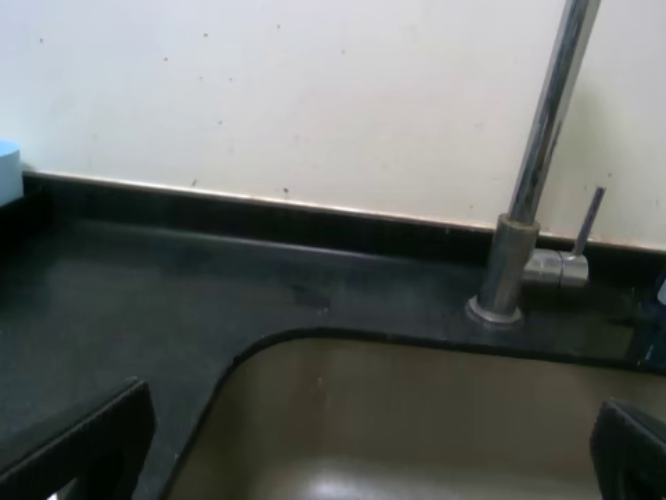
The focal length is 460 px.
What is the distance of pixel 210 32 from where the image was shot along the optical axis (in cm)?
45.0

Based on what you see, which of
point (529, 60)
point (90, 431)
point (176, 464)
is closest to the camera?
point (90, 431)

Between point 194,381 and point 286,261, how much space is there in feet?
0.61

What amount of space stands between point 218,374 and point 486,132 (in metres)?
0.34

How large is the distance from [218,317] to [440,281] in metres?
0.23

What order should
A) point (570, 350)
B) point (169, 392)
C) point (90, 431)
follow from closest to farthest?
point (90, 431), point (169, 392), point (570, 350)

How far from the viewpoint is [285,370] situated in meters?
0.39

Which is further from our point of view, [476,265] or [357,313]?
[476,265]

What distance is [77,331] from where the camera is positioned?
0.37m

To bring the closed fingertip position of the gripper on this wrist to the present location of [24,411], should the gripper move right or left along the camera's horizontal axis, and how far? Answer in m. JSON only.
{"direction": "left", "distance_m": 0.201}

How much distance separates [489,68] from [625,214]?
22.3cm

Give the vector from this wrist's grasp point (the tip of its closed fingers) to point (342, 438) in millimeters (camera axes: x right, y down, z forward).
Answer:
(0, 149, 334)

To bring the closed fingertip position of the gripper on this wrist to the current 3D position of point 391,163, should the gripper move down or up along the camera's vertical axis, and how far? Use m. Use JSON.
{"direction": "up", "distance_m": 0.124}

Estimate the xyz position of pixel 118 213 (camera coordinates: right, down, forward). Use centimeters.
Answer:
(-23.6, -4.1, 52.4)

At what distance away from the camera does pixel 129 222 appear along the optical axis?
20.77 inches

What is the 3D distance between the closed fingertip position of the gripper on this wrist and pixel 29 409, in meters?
0.29

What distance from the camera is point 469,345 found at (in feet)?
1.25

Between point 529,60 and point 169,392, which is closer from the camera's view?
point 169,392

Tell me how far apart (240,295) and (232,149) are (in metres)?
0.17

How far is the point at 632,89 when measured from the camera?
424mm

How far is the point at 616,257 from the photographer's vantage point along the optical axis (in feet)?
1.57

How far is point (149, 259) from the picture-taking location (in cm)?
48.0

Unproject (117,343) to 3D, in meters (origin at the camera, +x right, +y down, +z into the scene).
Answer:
(-0.164, 0.072, 0.361)

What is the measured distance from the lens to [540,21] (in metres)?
0.41

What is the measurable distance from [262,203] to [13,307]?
0.24 metres

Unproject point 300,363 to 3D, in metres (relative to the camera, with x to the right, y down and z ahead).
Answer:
(-0.027, 0.097, 0.393)

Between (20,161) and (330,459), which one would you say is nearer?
(330,459)
